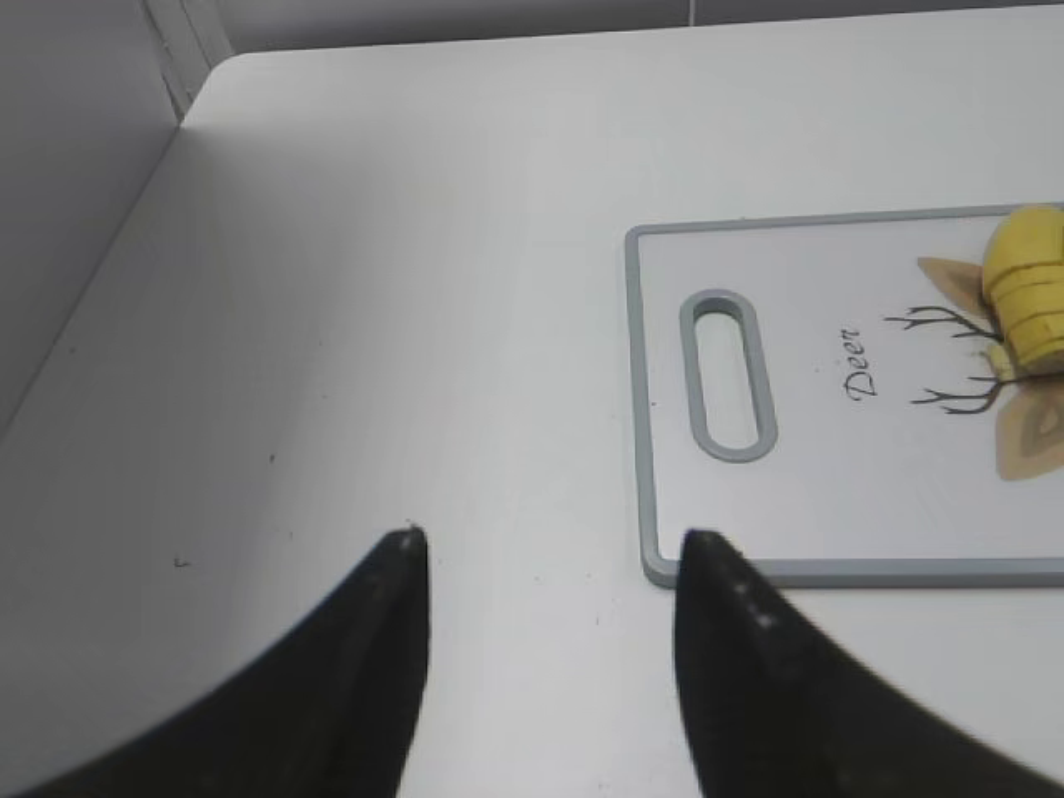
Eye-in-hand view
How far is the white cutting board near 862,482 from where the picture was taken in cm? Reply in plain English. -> From where the picture was taken, the white cutting board near 862,482 is about 36.5cm away.
